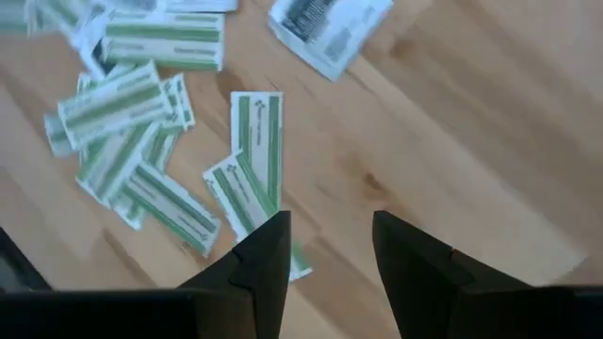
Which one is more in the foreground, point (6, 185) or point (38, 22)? Point (38, 22).
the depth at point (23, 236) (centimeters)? 27.3 centimeters.
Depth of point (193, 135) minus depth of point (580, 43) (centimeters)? 6.6 centimeters.
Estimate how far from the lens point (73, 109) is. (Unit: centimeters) 22.7 centimeters.
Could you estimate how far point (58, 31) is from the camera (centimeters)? 22.6 centimeters.
